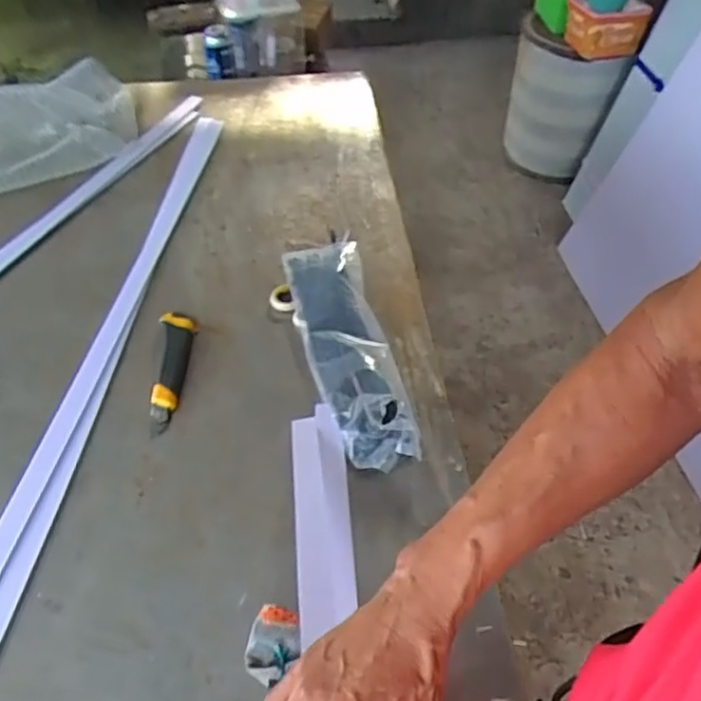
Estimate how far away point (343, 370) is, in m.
0.748
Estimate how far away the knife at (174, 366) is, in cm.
75.2
